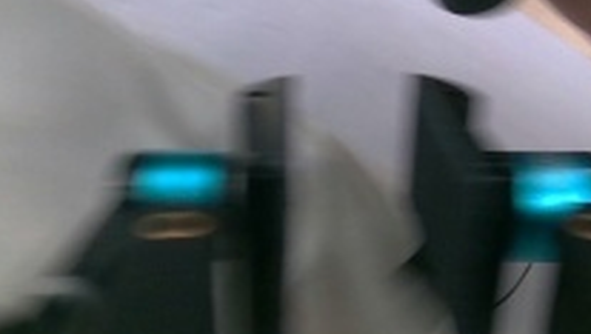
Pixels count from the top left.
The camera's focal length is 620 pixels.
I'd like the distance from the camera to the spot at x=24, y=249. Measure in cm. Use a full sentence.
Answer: The camera is separated from the spot at x=24, y=249 by 14.3 cm.
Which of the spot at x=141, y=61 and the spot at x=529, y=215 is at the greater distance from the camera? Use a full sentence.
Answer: Comparing the spot at x=529, y=215 and the spot at x=141, y=61, the more distant object is the spot at x=141, y=61.
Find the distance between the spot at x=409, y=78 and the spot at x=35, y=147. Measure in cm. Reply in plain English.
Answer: Straight-line distance, the spot at x=409, y=78 to the spot at x=35, y=147: 11.5 cm.
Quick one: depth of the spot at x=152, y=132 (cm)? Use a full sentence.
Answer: From the viewpoint of this photo, the spot at x=152, y=132 is 16.7 cm away.
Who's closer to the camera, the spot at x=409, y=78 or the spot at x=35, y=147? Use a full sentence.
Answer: For the spot at x=409, y=78 versus the spot at x=35, y=147, closer to the camera is the spot at x=35, y=147.
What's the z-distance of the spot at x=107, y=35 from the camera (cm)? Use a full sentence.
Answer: The spot at x=107, y=35 is at a depth of 17.7 cm.
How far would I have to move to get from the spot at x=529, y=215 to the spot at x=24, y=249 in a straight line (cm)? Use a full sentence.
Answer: The spot at x=529, y=215 and the spot at x=24, y=249 are 11.2 cm apart.
